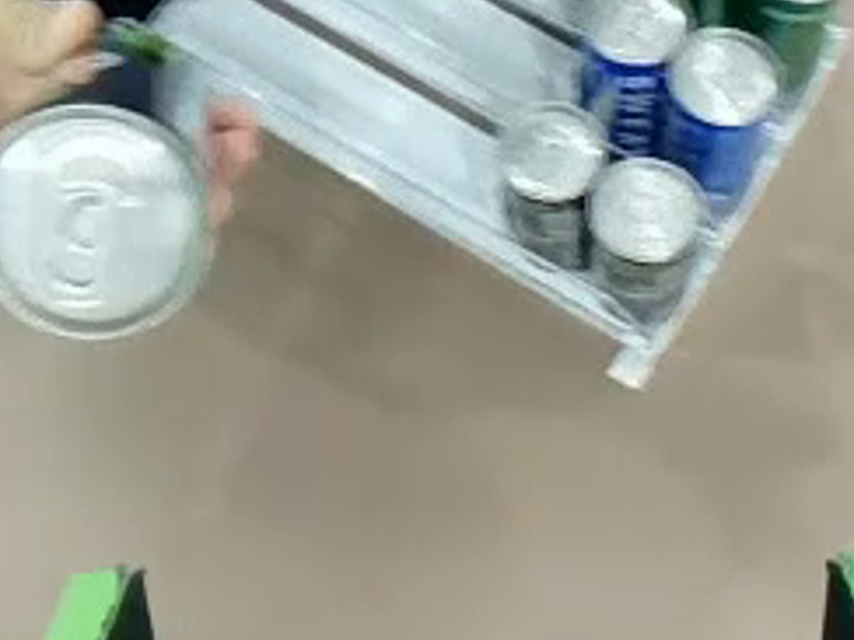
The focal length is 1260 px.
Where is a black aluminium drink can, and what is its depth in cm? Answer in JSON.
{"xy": [551, 145], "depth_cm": 60.0}
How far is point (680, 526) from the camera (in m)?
0.651
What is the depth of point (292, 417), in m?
0.689
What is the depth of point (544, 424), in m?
0.678
